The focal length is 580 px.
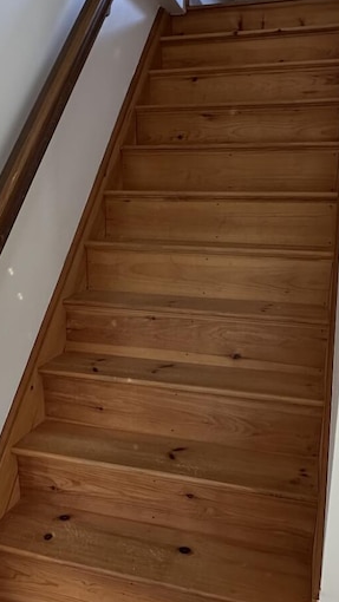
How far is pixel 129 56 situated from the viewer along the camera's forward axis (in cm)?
247

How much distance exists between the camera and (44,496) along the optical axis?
63.1 inches

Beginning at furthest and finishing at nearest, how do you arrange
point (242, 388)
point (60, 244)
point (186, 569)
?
1. point (60, 244)
2. point (242, 388)
3. point (186, 569)

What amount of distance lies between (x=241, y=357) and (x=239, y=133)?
1.01 meters

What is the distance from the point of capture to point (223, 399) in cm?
161

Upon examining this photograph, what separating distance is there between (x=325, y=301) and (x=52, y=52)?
3.65ft

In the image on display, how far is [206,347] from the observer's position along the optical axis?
1.79 metres

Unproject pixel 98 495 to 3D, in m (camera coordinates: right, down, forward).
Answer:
(-0.19, 0.53, 1.55)

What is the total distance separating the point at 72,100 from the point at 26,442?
1.12m

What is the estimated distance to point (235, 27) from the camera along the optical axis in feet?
9.70

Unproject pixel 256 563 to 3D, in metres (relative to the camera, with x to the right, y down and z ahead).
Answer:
(0.21, 0.64, 1.38)

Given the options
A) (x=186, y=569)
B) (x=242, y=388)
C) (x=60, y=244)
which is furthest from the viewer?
(x=60, y=244)

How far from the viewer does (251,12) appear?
2.90 meters

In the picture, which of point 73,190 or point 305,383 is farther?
point 73,190

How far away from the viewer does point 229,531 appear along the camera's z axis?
4.80 ft

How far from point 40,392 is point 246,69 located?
157cm

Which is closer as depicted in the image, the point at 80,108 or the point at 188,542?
the point at 188,542

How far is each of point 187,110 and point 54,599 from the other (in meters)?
1.84

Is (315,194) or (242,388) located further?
(315,194)

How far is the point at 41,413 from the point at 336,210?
3.80 ft

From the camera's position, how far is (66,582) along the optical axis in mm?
1394

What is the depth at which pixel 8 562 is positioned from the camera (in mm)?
1438

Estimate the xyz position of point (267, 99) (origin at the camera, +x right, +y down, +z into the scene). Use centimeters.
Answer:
(40, -81, 243)
